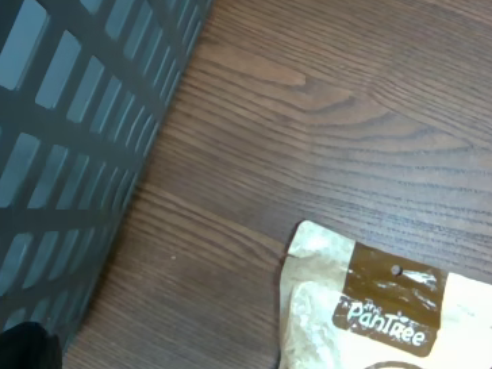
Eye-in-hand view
how much further forward from the jaw tips to the grey basket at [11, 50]
In cm, please. 5.7
how much further forward from the jaw tips to the snack pouch
In cm, please. 16.0
Should the hand be moved left or right to match up with the grey basket? left
Does the snack pouch appear on the right-hand side relative to the gripper? Yes.
how far is the grey basket off the gripper line vertically in the hand cam
In cm, please. Positive means down. -5.5
